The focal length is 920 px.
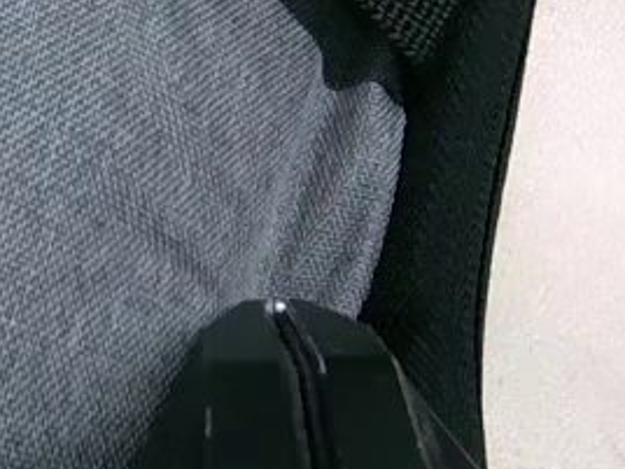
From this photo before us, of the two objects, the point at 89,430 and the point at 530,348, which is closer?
the point at 89,430

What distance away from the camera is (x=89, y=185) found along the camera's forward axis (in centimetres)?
8.7

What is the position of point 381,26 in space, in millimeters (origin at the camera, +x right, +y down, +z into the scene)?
(8, -26, 116)

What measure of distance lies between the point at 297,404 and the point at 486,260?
0.131 ft

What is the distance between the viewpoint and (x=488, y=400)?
0.114 m

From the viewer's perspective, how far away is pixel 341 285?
105mm

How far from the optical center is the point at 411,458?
6.9 centimetres

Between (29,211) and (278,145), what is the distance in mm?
37

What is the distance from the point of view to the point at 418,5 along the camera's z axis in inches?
4.56

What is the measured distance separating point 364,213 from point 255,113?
0.017 meters

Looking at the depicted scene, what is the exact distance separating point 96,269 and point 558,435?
0.062 m

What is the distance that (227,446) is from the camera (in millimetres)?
67

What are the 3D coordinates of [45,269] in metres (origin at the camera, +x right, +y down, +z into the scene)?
(-0.024, 0.003, 0.080)

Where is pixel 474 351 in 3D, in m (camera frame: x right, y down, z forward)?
(0.017, 0.013, 0.102)

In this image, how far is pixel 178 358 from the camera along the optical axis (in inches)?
3.56

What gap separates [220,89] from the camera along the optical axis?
10.5 cm

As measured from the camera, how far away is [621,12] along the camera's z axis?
14.2 cm

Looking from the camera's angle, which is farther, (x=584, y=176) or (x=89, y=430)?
(x=584, y=176)

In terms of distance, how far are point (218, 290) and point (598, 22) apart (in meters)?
0.075

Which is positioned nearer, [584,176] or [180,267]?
[180,267]
